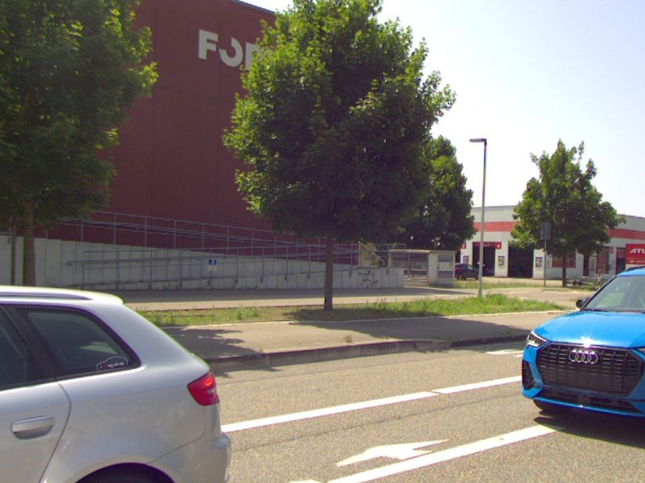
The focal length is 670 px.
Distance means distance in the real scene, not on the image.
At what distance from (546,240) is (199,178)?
2220 cm

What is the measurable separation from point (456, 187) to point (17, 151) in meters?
34.6

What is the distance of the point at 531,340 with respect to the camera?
6.76 meters

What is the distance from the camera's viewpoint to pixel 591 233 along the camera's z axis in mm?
38226

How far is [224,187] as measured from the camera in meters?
29.0

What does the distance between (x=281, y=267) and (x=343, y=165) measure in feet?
44.9

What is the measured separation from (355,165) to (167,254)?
40.4 feet

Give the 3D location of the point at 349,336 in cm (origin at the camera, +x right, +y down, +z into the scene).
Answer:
(50, 168, 1217)

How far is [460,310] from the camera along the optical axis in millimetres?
18923

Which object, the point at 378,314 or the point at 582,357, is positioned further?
the point at 378,314

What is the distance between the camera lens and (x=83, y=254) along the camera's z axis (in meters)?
23.4

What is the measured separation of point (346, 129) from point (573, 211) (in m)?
26.0

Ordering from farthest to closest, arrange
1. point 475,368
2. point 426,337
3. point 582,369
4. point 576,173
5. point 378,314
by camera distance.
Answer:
point 576,173 → point 378,314 → point 426,337 → point 475,368 → point 582,369

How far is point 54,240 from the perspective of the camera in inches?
899

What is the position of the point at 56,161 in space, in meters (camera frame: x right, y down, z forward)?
(-4.75, -1.36, 12.07)

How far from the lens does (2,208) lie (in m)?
12.6

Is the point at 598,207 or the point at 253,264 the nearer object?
the point at 253,264

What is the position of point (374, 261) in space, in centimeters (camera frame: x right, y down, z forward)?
(294, 108, 3693)

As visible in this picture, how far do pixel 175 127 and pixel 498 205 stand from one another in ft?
153

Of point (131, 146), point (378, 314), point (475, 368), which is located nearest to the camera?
point (475, 368)

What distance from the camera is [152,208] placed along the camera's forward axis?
26.9m

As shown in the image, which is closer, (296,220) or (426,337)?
(426,337)

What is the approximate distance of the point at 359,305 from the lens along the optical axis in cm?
1905
